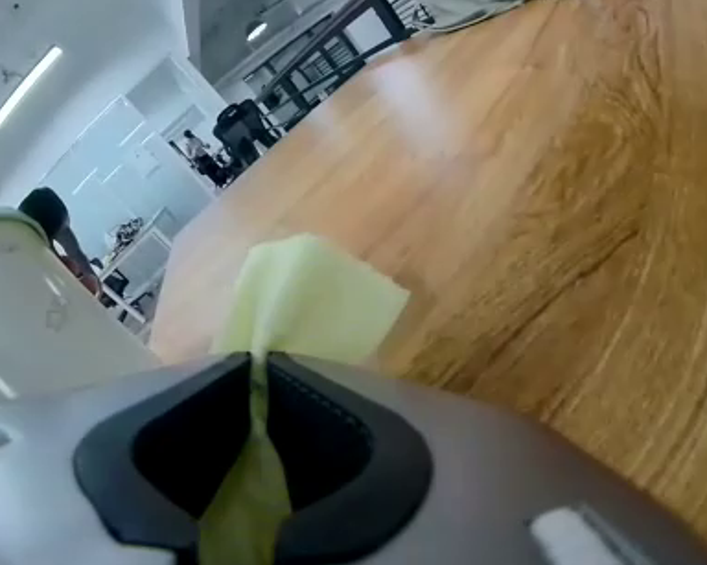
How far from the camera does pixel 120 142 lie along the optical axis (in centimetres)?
244.7

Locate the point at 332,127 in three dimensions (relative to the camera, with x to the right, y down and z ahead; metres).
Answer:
(-0.029, -0.307, 0.509)

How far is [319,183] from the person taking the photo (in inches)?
13.85

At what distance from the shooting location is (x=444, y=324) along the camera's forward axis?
0.14 meters

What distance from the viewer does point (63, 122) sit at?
186.2cm

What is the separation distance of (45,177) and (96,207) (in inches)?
35.80

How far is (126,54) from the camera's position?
1.90 m

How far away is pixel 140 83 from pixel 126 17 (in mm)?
927

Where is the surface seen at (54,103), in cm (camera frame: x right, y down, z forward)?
(-363.6, -212.1, 164.9)

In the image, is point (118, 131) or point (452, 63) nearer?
point (452, 63)

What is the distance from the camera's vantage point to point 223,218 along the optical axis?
1.728ft

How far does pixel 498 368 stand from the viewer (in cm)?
11.9

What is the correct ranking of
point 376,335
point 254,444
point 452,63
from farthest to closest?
point 452,63 > point 376,335 > point 254,444

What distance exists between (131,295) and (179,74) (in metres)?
3.23

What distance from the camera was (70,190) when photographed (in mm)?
2333

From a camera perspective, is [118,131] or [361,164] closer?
[361,164]

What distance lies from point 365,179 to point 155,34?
162.96 inches

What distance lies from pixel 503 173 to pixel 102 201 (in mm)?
4334

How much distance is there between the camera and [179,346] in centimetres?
26.5

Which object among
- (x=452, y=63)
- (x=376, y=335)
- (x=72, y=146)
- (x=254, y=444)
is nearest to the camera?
(x=254, y=444)

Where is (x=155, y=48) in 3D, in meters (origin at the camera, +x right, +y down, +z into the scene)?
(-2.336, -2.939, 2.087)

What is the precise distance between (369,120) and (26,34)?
159.21 inches

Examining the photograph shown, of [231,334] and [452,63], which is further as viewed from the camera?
[452,63]
